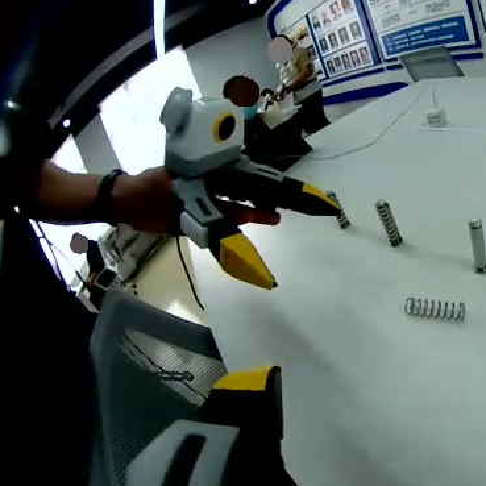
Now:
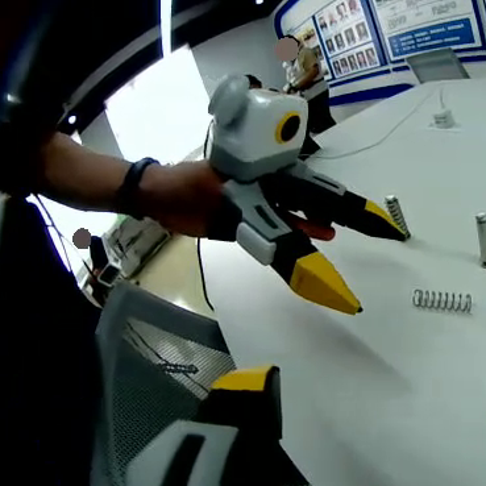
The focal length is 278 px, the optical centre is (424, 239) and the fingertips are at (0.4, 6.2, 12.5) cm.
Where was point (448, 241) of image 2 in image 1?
[440, 245]
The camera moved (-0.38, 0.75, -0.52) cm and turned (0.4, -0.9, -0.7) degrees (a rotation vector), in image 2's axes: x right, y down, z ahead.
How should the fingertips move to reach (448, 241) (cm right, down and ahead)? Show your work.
In image 1: (440, 245)
Lens distortion: small
Without the rotation = (440, 245) rotated by (-0.4, 0.9, 0.7) degrees = (444, 247)
Parallax in y = 247 - 241 = 6 px, too small to triangulate
Depth ~ 31.1 cm
Right of the camera = (x - centre x) * depth / focal length = (448 - 424) * 31.1 / 278 = 2.7 cm
Down from the camera = (y - centre y) * depth / focal length = (241 - 239) * 31.1 / 278 = 0.2 cm
From the fingertips = (right, down, depth) - fingertips = (2.7, 0.2, 31.1) - (0.4, 6.2, 12.5) = (2.3, -6.0, 18.6) cm
Would closing now pinch that exact spot? no
